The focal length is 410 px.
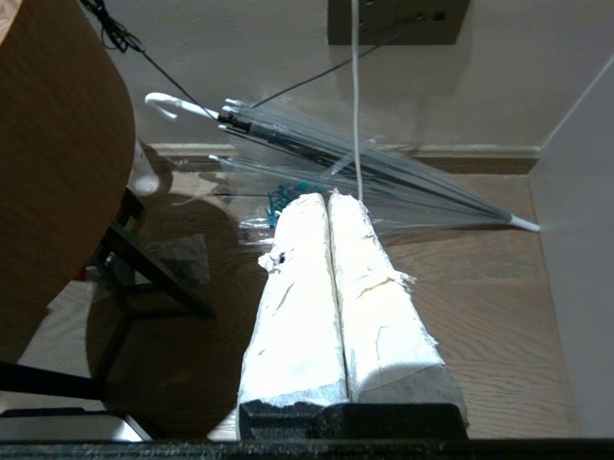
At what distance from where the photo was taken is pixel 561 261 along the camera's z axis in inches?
27.56

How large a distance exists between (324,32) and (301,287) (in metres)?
0.551

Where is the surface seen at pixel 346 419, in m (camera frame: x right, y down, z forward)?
(0.006, 0.030, 0.064)

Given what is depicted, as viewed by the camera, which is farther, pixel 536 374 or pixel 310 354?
pixel 536 374

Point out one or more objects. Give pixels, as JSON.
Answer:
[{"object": "folded clear umbrella", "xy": [364, 172]}]

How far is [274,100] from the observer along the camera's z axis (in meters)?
0.677

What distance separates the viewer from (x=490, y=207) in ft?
2.479

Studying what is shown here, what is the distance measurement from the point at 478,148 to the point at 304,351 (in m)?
0.804

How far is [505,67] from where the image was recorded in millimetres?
607

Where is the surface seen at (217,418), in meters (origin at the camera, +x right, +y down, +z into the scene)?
(-0.150, 0.313, 0.674)

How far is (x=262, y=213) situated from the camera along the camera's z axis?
771 millimetres

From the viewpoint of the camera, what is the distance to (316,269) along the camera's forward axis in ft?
0.292

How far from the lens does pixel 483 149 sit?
78.9 centimetres

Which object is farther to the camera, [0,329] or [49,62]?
[0,329]

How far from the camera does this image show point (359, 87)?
0.650 m

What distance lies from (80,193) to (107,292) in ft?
1.715

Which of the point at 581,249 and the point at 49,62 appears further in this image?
the point at 581,249

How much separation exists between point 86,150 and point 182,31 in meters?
0.350
